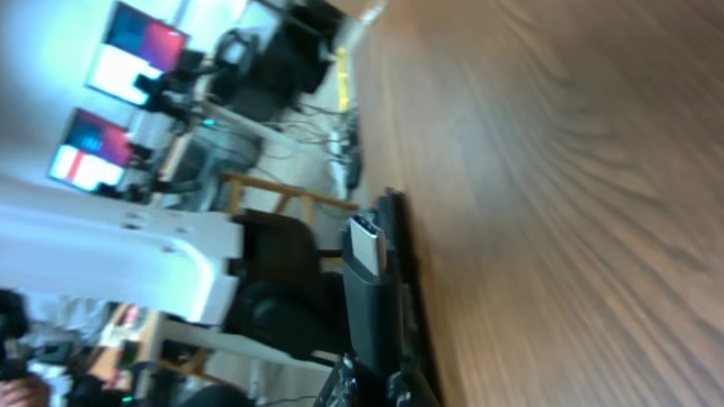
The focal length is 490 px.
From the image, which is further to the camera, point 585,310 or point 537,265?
point 537,265

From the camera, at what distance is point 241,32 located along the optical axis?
361.8 centimetres

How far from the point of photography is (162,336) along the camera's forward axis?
1307mm

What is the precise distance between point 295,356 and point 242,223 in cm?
10.4

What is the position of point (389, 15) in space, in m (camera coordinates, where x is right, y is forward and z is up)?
(0.041, 0.730, 0.280)

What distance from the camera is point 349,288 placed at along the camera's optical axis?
0.277 ft

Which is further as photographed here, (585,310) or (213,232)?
(213,232)

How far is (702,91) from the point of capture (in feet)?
0.89

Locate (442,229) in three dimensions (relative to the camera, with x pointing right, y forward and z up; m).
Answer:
(0.072, 0.435, -0.023)

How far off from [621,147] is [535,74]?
12.2 centimetres

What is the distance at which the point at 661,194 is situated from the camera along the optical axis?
0.27 m

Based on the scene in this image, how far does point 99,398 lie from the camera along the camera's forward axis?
1115 mm

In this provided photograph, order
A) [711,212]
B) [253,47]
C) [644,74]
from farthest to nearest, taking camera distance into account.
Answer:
[253,47], [644,74], [711,212]

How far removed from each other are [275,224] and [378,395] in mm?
293

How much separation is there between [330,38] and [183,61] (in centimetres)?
113.2

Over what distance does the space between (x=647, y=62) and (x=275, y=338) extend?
1.026ft

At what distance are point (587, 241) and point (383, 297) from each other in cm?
26.2

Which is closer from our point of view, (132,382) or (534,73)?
(534,73)

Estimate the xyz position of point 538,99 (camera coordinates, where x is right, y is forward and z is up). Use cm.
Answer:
(14.3, 38.8, 8.4)

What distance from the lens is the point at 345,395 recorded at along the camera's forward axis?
0.07 metres

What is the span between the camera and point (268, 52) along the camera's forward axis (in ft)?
11.29

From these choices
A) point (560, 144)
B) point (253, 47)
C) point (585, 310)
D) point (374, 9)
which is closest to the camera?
point (585, 310)

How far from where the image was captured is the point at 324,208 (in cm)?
228.5
